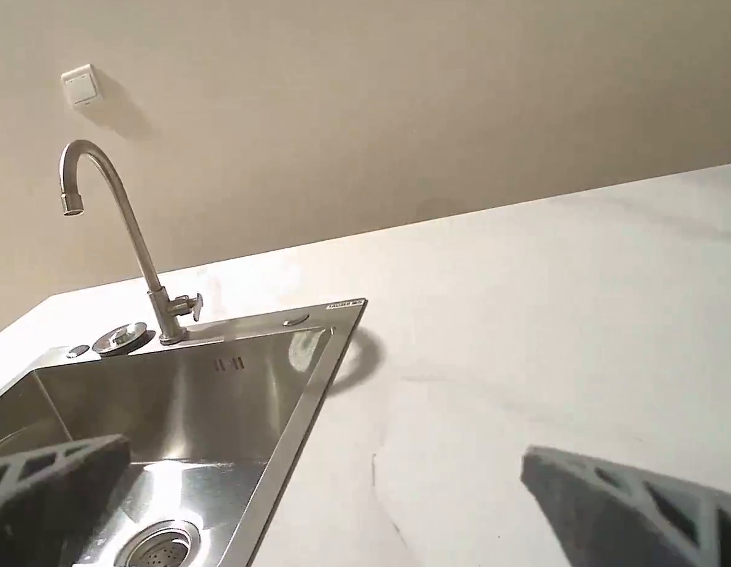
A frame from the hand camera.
1. Could you estimate how far the spot at 100,46 is from the camera? Report lengths in m.
~1.182 m
2. Find the real distance, not the image one, between the spot at 328,369 and the spot at 514,377. Report lengths in m.
~0.191 m
3. From this vantage point, how far off is the spot at 514,377? Report lengths in m.
~0.523 m
4. Report the depth value at the spot at 328,369. Report lengths in m.
~0.615 m
5. what is distance between the spot at 100,46 and the spot at 730,141
Report lengths in m.
~1.271 m
6. In three-dimensional space, how far apart are the spot at 264,180 and the spot at 388,351? Report lengths in m.
~0.738 m
